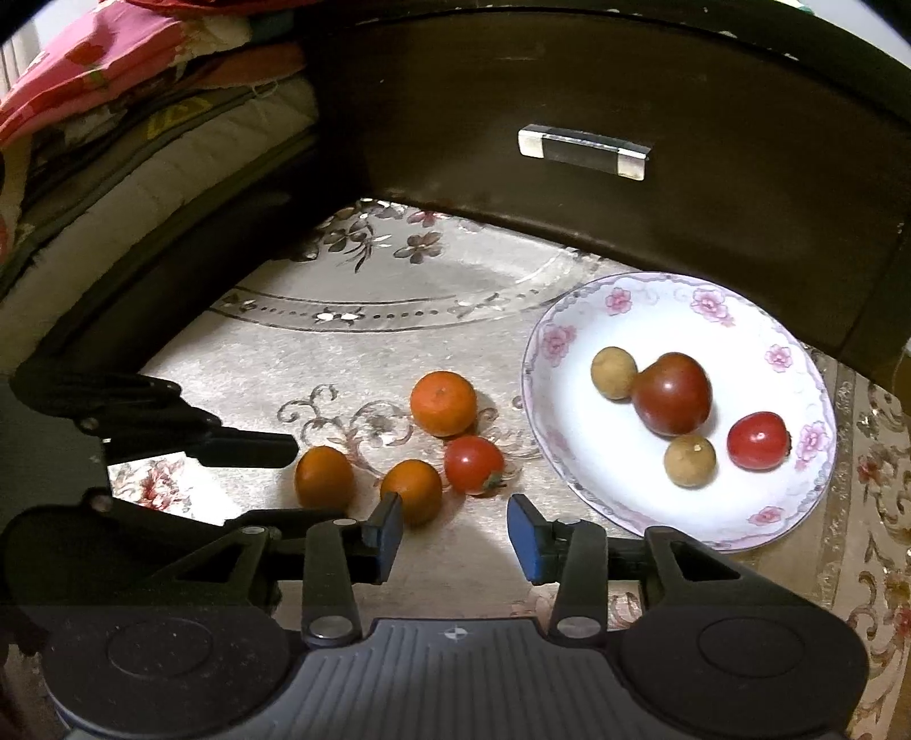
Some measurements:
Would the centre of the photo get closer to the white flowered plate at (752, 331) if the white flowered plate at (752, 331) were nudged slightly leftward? yes
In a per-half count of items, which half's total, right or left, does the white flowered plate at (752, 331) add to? right
